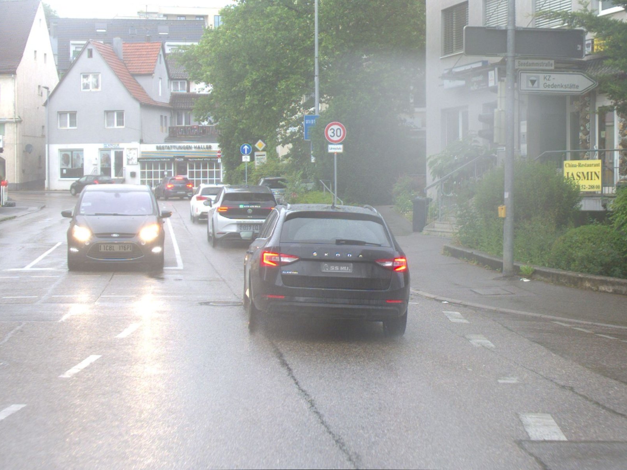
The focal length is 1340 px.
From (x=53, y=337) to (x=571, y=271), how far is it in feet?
34.9

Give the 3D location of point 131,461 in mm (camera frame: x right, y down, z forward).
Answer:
(-1055, 1309, 7795)

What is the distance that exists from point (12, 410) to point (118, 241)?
1528cm

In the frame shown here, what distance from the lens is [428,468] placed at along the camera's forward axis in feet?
25.7

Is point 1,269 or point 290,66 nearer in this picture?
point 1,269

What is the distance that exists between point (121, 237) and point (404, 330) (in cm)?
1116

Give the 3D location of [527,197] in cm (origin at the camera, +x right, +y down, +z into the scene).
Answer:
(434, -75, 2721)

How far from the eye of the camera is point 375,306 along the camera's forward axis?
45.9 feet

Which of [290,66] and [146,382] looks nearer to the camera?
[146,382]

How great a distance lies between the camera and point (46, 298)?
61.5 feet

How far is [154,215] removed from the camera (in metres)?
25.4

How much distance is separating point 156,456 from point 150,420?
53.8 inches

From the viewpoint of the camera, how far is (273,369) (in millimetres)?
12043

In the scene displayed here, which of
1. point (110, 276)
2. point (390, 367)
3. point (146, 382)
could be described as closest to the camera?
point (146, 382)

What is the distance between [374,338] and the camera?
14098mm

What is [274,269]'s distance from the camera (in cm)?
1395

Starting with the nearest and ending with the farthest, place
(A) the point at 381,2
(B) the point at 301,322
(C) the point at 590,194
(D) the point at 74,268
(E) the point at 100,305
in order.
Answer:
(B) the point at 301,322 < (E) the point at 100,305 < (D) the point at 74,268 < (C) the point at 590,194 < (A) the point at 381,2

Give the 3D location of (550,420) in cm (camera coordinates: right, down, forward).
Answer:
(175, 136, 989)

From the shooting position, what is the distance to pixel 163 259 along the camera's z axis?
24.9 metres

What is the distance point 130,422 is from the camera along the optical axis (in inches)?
359

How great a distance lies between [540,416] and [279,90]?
41038mm

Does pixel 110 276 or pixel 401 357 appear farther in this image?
pixel 110 276

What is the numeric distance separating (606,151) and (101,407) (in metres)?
24.2
